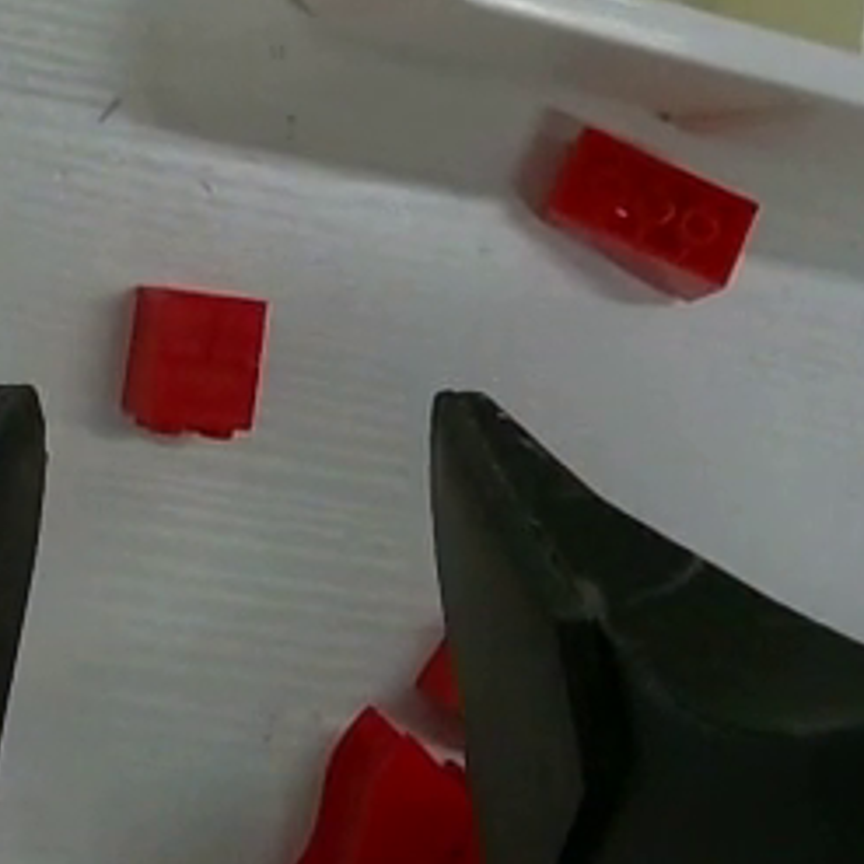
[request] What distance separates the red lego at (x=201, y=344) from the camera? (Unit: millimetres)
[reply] 196
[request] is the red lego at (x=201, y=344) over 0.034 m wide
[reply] No
